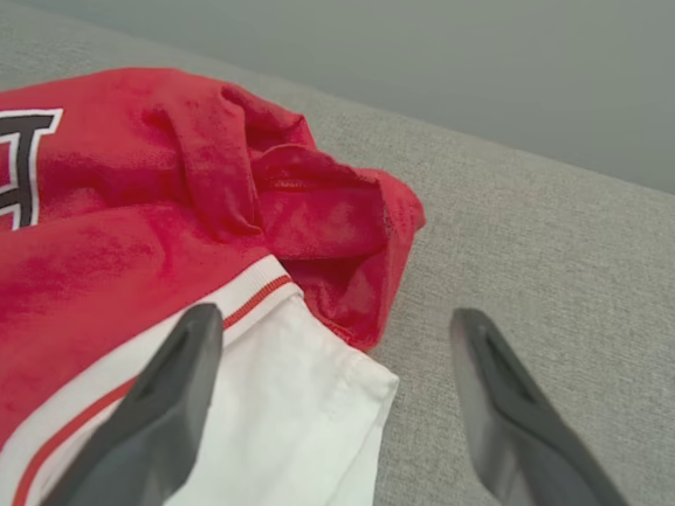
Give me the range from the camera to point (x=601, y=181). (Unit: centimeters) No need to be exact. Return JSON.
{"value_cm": 36}
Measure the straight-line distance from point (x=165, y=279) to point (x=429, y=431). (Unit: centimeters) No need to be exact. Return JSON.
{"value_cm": 11}
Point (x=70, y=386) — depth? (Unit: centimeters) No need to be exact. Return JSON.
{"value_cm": 17}
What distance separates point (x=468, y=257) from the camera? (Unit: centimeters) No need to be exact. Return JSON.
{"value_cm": 27}
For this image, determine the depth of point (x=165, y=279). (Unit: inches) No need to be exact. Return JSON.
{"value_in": 8}
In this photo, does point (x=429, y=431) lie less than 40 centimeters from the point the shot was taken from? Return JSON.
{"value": true}
